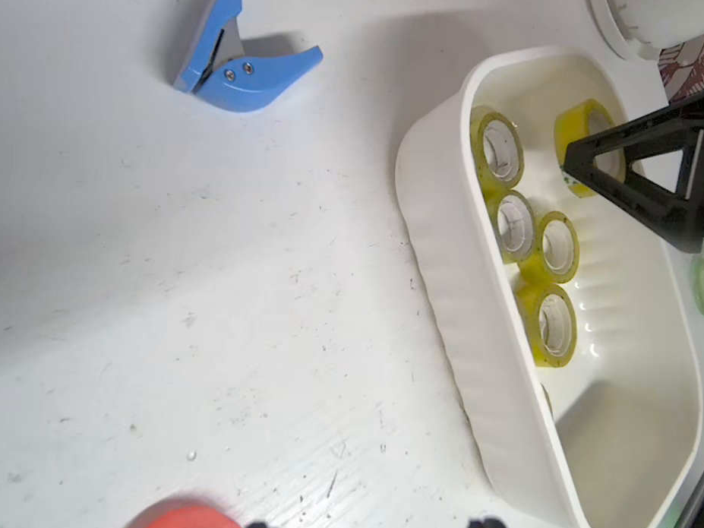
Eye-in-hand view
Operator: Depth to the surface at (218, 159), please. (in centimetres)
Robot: 22.6 cm
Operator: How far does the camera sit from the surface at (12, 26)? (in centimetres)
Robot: 18.8 cm
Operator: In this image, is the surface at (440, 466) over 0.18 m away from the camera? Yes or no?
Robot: Yes
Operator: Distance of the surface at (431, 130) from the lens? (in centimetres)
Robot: 24.3 cm
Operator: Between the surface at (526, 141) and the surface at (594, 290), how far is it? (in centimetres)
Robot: 10.9 cm
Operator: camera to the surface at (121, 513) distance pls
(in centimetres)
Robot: 18.8 cm
